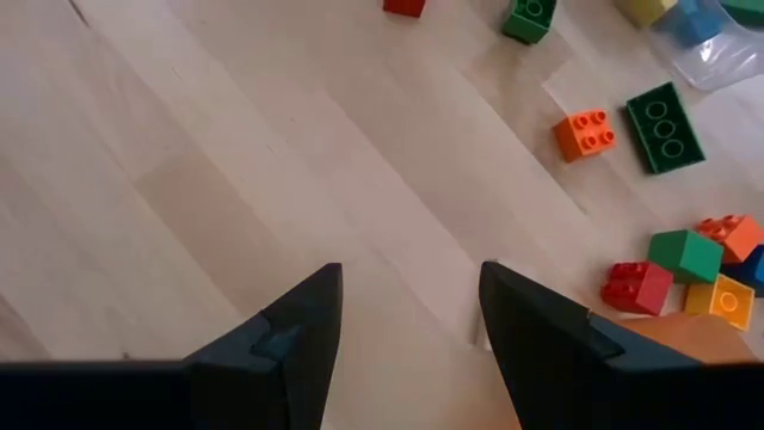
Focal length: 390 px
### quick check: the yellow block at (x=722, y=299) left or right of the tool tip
It's right for the yellow block at (x=722, y=299).

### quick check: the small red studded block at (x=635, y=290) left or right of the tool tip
It's right for the small red studded block at (x=635, y=290).

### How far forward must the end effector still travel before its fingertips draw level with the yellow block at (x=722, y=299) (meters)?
Looks like 0.148 m.

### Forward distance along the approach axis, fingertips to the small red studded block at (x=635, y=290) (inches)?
About 5.2 in along the axis.

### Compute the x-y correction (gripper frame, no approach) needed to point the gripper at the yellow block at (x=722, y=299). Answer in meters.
The alignment correction needed for the yellow block at (x=722, y=299) in the gripper frame is 0.241 m to the right and 0.102 m down.

